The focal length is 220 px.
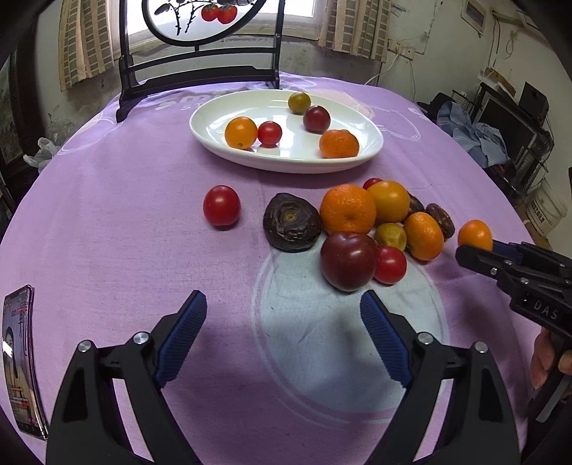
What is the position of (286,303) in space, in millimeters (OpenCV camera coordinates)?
(3, 45, 143)

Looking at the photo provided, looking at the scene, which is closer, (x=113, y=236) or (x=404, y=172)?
(x=113, y=236)

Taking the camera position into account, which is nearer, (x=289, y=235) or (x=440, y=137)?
(x=289, y=235)

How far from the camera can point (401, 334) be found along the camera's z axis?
0.238 ft

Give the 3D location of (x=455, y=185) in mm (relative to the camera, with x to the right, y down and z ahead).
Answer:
(273, -79, 262)

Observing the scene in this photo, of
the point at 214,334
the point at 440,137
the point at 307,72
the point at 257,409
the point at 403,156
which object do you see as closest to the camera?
the point at 257,409

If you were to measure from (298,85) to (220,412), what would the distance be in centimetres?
58.5

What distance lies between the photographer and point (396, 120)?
1.238 feet

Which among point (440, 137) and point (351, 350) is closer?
point (351, 350)

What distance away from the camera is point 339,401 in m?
0.102

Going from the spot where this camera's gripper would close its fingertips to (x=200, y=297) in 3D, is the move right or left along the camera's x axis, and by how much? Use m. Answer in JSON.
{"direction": "left", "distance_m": 0.043}

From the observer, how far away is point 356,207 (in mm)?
153

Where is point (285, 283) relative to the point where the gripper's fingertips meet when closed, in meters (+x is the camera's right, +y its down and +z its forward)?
(0.002, -0.001, 0.022)

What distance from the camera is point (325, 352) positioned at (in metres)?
0.123

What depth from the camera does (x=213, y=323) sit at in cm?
12.9

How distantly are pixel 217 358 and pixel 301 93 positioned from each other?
14.62 inches

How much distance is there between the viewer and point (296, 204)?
0.170m

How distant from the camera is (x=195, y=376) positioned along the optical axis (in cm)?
10.6

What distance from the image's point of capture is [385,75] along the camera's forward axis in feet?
2.882

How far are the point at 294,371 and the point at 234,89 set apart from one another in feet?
1.681

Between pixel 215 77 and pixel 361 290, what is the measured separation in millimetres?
490

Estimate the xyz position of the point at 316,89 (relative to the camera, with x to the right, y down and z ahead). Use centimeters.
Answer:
(7.9, -33.8, 42.4)

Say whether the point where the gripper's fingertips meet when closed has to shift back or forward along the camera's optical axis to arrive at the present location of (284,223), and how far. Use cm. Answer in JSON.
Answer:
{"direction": "forward", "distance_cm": 3.1}

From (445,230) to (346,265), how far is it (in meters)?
0.137

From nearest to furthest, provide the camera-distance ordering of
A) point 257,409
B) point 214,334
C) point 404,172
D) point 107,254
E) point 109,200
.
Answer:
point 257,409 < point 214,334 < point 107,254 < point 109,200 < point 404,172

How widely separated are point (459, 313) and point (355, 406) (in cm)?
12.8

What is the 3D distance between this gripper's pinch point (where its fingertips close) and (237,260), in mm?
47
